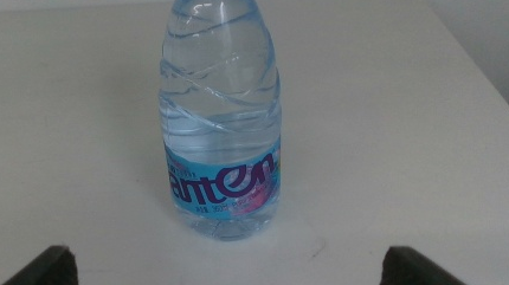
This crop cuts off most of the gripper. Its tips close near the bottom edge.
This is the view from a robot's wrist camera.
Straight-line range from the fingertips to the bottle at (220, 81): 14.9 centimeters.
